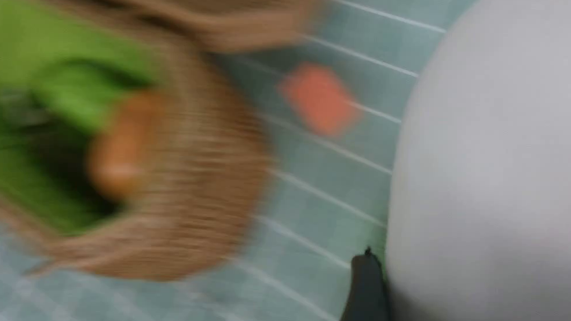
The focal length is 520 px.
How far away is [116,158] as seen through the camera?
0.339m

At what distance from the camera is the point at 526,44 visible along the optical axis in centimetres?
8.7

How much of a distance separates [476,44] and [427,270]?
0.041 m

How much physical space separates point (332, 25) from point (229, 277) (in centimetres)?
21.8

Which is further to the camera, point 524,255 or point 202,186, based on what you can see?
point 202,186

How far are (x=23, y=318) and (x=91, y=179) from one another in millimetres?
146

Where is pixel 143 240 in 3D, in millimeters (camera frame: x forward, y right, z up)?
(328, -88, -50)

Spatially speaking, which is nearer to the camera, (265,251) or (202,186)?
(202,186)

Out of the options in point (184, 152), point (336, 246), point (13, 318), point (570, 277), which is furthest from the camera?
point (13, 318)

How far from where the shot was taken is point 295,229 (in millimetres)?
401

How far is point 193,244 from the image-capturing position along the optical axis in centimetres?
36.0

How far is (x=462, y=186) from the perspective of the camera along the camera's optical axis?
8.5 cm

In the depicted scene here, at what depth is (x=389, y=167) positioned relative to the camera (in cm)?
38.7

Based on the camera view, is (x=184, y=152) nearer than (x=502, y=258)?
No

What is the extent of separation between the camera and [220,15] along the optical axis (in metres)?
0.373

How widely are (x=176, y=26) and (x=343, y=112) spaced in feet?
0.452

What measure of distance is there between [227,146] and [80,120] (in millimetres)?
142

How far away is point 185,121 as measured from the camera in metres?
0.320

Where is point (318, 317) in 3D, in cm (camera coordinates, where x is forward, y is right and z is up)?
(37.9, 2.4, -11.4)

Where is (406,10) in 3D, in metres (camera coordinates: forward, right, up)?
(0.410, 0.094, 0.117)

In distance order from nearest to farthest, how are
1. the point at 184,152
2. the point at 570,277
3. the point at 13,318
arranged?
1. the point at 570,277
2. the point at 184,152
3. the point at 13,318

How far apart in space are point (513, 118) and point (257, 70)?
0.369 m

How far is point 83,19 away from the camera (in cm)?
37.5
